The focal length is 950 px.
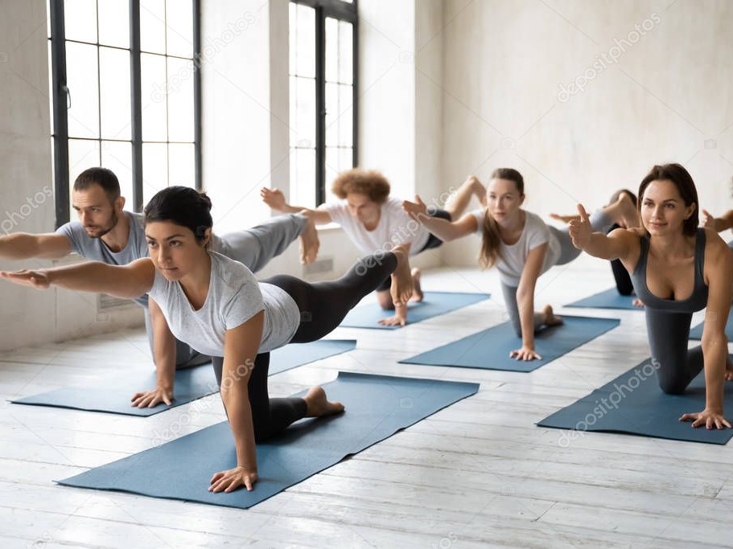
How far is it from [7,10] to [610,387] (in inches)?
121

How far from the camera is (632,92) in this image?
757 cm

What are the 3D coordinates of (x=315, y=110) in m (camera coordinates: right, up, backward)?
(-0.39, 1.24, -7.15)

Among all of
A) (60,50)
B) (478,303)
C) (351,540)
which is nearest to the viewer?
(351,540)

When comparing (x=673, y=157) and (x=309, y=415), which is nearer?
(x=309, y=415)

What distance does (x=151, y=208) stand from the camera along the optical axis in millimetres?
2350

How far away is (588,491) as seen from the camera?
2453 millimetres

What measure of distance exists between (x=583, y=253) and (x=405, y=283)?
4546 millimetres

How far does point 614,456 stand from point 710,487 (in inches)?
13.2

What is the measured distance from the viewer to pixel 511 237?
438 cm

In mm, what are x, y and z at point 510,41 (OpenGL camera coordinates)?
(1211, 1961, -7977)

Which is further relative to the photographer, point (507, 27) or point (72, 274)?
point (507, 27)

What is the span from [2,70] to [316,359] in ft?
6.30

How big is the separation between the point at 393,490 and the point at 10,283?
2.58 meters

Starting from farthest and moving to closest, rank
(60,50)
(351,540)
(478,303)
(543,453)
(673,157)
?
1. (673,157)
2. (478,303)
3. (60,50)
4. (543,453)
5. (351,540)

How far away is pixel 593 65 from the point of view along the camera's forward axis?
7.68 meters

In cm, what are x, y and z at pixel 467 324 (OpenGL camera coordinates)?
(55, -27, -519)

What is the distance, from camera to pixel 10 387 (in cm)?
369

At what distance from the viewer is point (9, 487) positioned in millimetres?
2500

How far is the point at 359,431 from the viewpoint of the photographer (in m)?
3.01

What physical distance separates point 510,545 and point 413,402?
1.32 meters

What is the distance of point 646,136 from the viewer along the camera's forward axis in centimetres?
756

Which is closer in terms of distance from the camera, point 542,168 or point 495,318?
point 495,318
